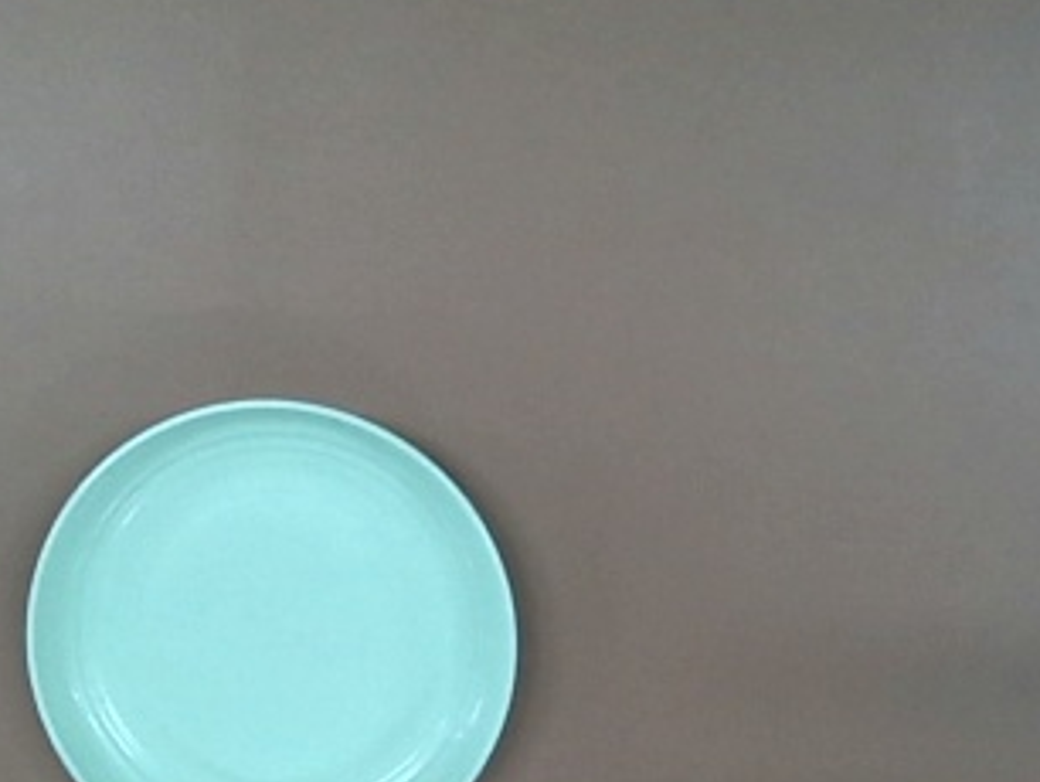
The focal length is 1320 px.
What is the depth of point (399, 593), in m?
0.543
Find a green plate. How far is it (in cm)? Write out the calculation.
Pixel: (273, 637)
Endpoints: (25, 642), (518, 642)
Apparent size = 518 - 25 = 493 px
Real size ~ 19.9 cm
Depth = focal length * real size / apparent size = 1320 * 19.9 / 493 = 53.3 cm
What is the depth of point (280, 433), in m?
0.527
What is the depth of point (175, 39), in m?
0.518
